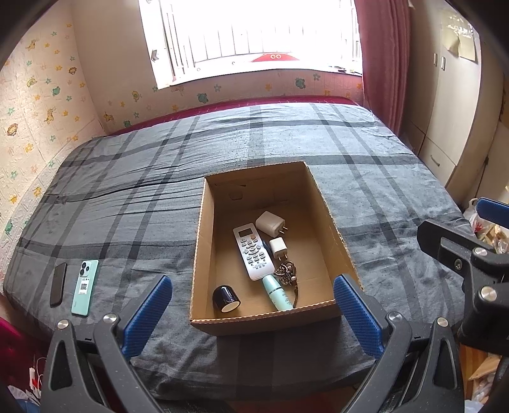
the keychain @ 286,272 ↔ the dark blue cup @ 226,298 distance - 11.7 cm
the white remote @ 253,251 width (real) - 4.6 cm
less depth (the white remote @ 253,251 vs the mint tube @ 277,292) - The mint tube
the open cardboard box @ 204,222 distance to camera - 33.0 cm
